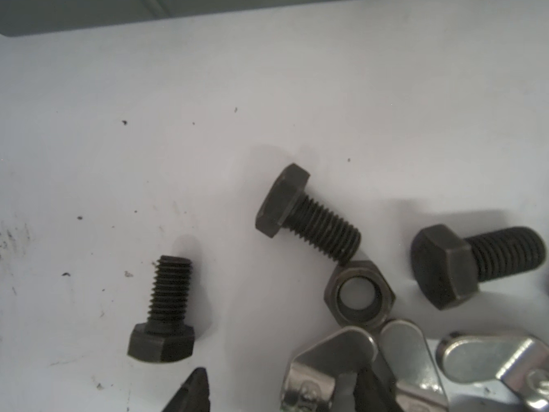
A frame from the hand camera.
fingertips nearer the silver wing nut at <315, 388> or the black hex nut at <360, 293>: The silver wing nut
